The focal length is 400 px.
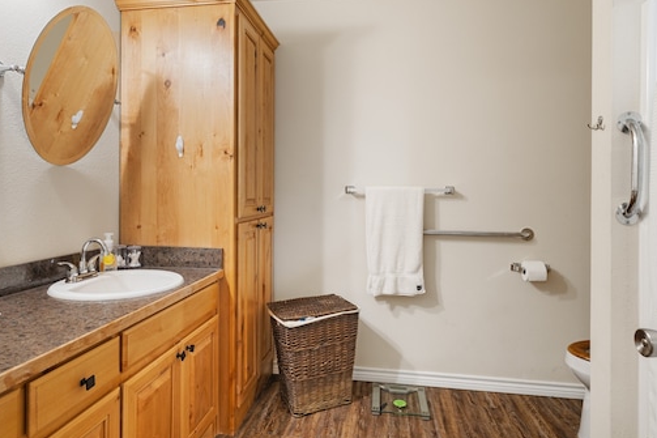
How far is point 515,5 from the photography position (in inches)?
93.2

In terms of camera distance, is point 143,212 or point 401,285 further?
point 401,285

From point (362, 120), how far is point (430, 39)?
63 cm

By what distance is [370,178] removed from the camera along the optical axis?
250 centimetres

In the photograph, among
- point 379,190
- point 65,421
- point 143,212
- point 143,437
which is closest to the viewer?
point 65,421

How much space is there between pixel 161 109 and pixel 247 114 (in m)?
0.41

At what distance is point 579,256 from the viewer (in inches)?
93.9

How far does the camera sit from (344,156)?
2517 millimetres

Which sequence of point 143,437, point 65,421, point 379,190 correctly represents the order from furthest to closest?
point 379,190 → point 143,437 → point 65,421

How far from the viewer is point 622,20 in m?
1.11

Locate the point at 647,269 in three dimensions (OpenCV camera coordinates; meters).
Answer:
(0.84, 0.13, 1.09)

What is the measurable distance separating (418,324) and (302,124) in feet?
4.72

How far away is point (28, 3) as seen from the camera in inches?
57.3

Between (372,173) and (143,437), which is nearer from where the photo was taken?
(143,437)

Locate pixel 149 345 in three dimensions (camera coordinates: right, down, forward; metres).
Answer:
(-0.59, 0.42, 1.33)

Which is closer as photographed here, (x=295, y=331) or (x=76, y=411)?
(x=76, y=411)

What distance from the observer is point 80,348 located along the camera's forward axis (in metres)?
1.01

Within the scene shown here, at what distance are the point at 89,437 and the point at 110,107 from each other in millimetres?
1238

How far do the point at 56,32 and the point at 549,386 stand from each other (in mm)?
2960

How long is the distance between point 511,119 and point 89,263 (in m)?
2.33

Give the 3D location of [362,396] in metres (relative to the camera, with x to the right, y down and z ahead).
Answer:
(0.19, 1.02, 2.35)

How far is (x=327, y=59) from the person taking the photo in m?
2.50

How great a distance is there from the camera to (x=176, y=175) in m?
1.90
